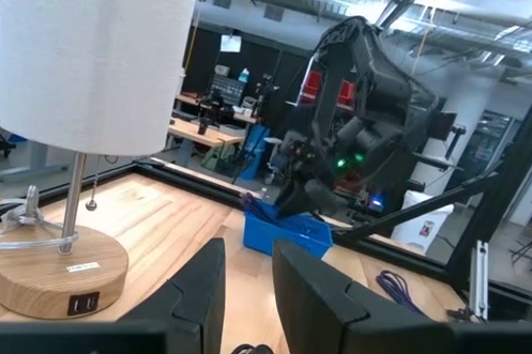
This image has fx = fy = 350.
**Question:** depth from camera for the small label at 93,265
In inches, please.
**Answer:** 14.5

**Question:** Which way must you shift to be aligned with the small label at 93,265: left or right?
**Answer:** left

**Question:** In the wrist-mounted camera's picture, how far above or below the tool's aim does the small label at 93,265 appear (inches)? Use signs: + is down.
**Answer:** 5.5

